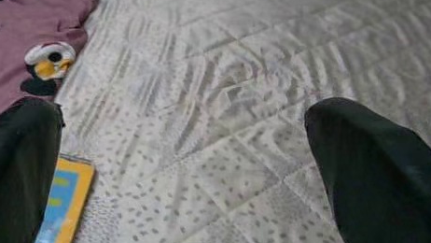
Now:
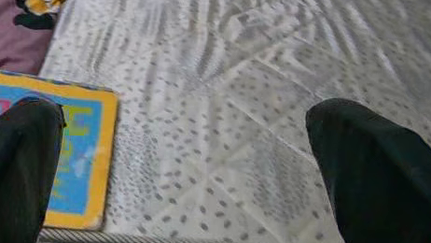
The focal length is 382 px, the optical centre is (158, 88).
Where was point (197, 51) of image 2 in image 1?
[180, 126]
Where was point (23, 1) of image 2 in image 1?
[33, 66]
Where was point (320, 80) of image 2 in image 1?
[292, 167]
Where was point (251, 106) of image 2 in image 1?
[217, 188]
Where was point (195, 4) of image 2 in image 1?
[190, 74]
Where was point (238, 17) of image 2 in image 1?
[229, 90]
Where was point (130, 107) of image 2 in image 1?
[105, 179]
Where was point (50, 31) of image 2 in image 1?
[52, 97]
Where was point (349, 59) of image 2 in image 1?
hidden
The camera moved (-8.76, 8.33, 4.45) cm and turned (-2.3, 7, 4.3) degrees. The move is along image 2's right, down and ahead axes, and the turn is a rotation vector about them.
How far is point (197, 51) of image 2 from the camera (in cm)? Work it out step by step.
Same point in image 1: (180, 126)
Lens distortion: small
Corrected for the turn = (180, 126) rotated by (2.3, -7, -4.3) degrees = (136, 111)
Parallax in x = 136 - 197 = -61 px
Pixels from centre = 136 - 158 = -22 px
Depth = (focal length × move right - pixels from centre × move ahead) / parallax = (382 × (-8.76) - (-22) × 4.45) / (-61) = (-3346.32 - (-97.9)) / (-61) = -3248.42 / (-61) = 53.3 cm
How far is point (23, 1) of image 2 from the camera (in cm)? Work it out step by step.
Same point in image 1: (33, 66)
Lens distortion: small
Corrected for the turn = (33, 66) rotated by (2.3, -7, -4.3) degrees = (-23, 61)
Parallax in y = 61 - 1 = 60 px
Pixels from centre = 61 - 88 = -27 px
Depth = (focal length × move down - pixels from centre × move ahead) / parallax = (382 × 8.33 - (-27) × 4.45) / 60 = (3182.06 - (-120.15)) / 60 = 3302.21 / 60 = 55.0 cm
